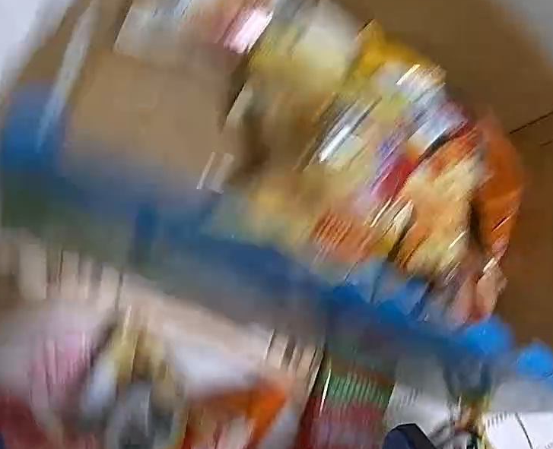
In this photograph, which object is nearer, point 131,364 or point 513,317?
point 131,364

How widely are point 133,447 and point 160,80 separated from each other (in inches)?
7.73

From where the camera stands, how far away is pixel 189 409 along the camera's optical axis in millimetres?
219

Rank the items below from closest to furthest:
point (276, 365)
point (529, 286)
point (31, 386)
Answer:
point (31, 386) → point (276, 365) → point (529, 286)

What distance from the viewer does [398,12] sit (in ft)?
0.922

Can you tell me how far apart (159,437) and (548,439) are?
1.252 feet

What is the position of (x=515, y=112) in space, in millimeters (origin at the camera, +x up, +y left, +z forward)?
(94, -193, 330)

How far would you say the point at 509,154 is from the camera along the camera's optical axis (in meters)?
0.351

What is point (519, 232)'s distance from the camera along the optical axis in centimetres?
35.7

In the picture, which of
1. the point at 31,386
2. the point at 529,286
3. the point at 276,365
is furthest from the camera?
the point at 529,286

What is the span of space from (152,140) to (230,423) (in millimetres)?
156

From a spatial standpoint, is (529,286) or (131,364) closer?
(131,364)

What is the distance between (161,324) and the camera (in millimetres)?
222

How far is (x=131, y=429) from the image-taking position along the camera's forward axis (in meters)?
0.203

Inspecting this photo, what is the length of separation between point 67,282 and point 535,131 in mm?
363

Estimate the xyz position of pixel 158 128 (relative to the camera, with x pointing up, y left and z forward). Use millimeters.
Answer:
(53, 61, 239)

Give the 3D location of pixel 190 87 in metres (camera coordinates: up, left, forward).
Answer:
(0.078, 0.046, 0.251)

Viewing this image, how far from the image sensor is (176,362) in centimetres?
22.2

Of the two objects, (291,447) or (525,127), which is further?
(525,127)

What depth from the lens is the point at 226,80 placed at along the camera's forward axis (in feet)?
0.855

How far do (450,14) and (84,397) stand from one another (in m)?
0.318

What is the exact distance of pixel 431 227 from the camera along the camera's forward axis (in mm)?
290

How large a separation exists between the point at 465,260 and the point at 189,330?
0.196 meters
